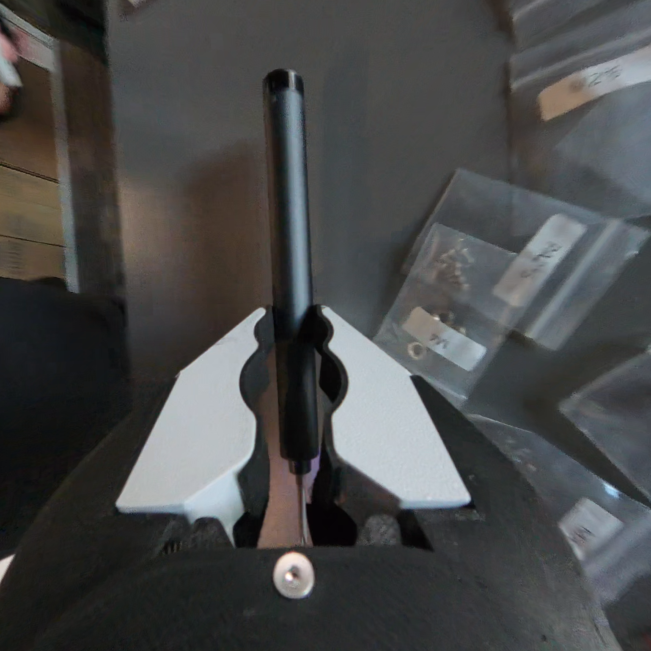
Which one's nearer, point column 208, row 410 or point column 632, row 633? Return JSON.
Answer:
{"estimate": "point column 208, row 410"}
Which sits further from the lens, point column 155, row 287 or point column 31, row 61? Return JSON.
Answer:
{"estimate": "point column 31, row 61"}
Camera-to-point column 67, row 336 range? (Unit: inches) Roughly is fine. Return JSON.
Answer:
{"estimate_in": 13}
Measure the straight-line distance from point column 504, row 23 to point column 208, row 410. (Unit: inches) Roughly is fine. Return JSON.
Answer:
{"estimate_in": 6}
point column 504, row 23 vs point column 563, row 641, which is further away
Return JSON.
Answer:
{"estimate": "point column 504, row 23"}
